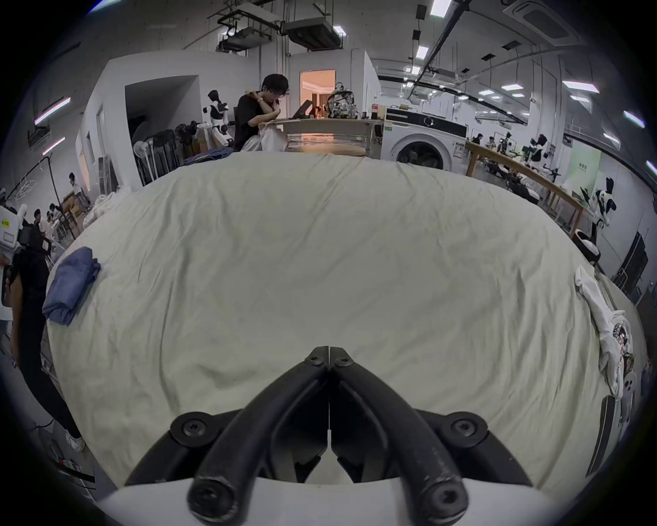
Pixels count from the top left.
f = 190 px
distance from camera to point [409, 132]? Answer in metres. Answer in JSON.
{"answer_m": 1.041}
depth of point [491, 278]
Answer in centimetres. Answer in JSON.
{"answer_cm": 23.4}
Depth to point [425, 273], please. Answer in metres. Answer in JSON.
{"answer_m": 0.246}
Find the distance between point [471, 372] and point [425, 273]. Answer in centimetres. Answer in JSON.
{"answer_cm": 14.3}
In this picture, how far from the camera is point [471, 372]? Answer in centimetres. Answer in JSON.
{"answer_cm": 14.5}
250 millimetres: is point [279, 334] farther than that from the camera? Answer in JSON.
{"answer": false}
